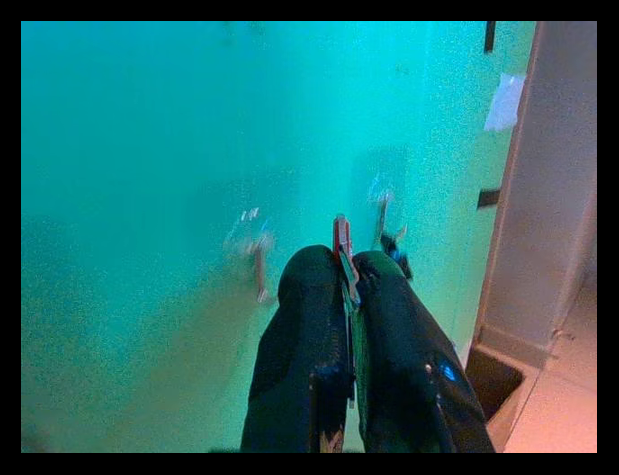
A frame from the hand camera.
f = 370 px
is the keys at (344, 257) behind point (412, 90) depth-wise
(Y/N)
N
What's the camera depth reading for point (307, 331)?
roughly 0.067 m
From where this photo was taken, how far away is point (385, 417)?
roughly 0.063 m
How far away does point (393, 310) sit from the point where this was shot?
roughly 0.069 m
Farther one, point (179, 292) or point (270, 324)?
point (179, 292)
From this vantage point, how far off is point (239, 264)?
roughly 0.129 m
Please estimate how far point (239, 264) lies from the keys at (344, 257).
roughly 0.053 m
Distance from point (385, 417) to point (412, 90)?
roughly 0.175 m
